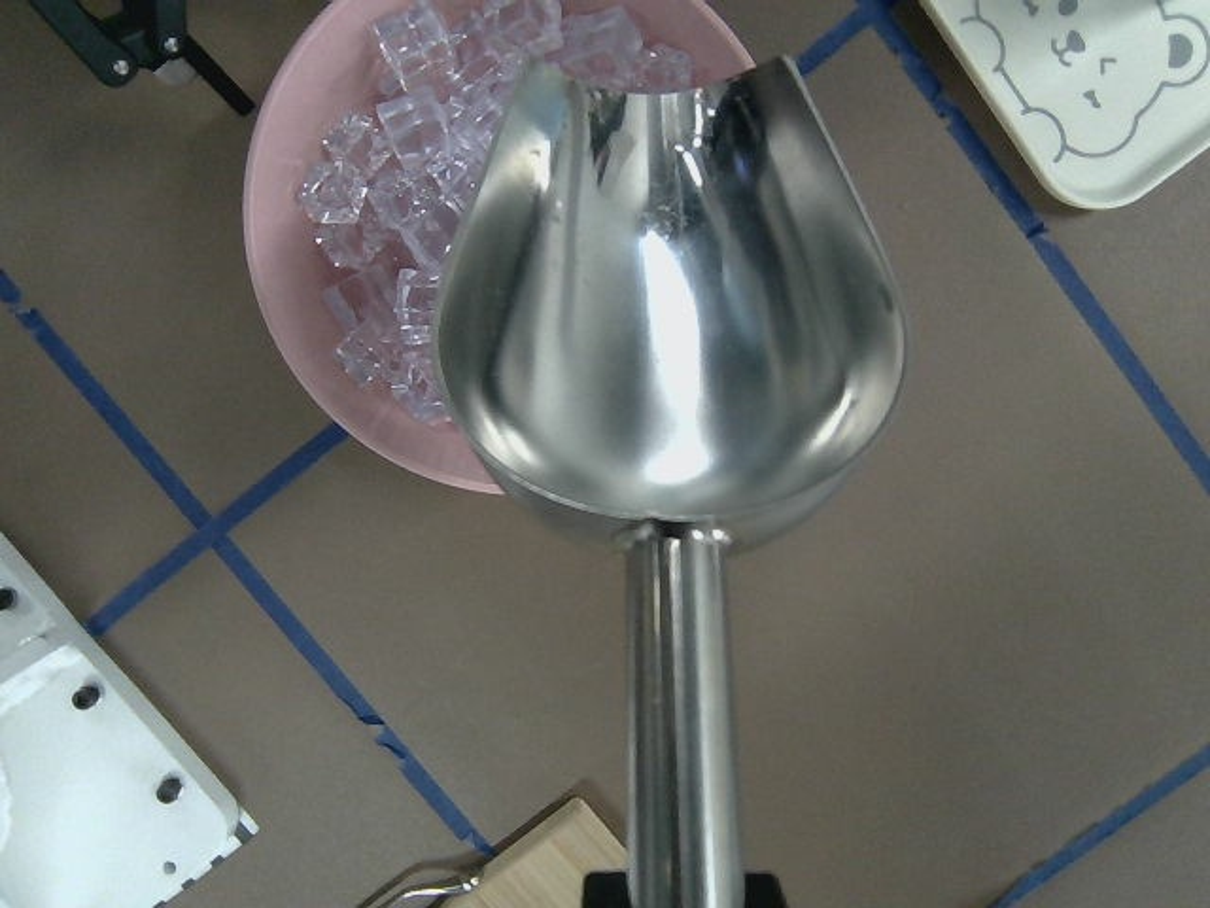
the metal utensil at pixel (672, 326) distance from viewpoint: 148 mm.
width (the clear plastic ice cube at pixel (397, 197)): 25 mm.
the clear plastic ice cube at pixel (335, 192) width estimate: 27 mm.
